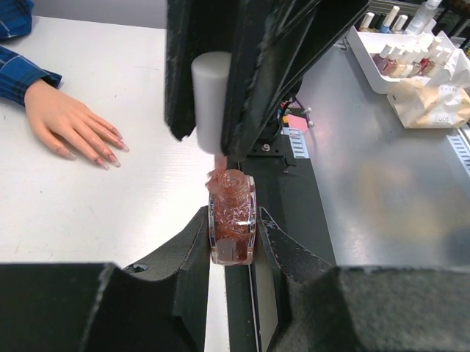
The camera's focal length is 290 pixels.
Query: Tell me how long the small reddish bottle near (232, 196) is, end to end. Use cm. Number only.
Result: 5
Query: Could you tell me whether the small reddish bottle near (232, 196) would fit into a gap 5cm wide? (Y/N)
Result: Y
Query: From where the camera stands, is the white cap near (369, 20) or the small reddish bottle near (232, 196) closer?
Result: small reddish bottle
